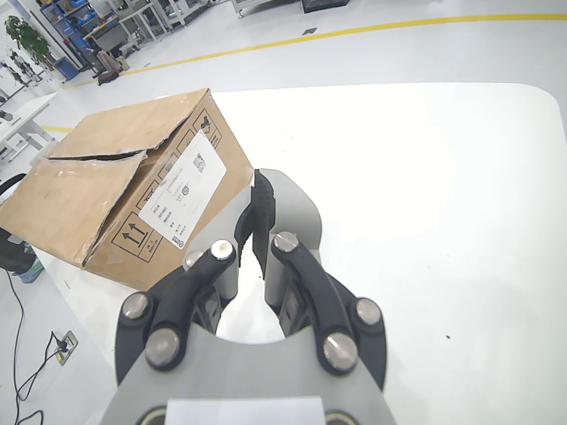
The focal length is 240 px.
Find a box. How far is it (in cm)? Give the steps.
Location: (79, 204)
Opposite edges: (67, 261), (211, 94)
Apparent size = sqrt((211 - 67)^2 + (261 - 94)^2) = 221 px
True size ≈ 23.4 cm
Depth = focal length * true size / apparent size = 240 * 23.4 / 221 = 25.4 cm
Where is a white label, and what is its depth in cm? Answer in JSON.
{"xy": [175, 208], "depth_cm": 26.6}
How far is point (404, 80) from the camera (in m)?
1.330
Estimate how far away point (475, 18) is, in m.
1.462
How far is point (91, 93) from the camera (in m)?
3.898
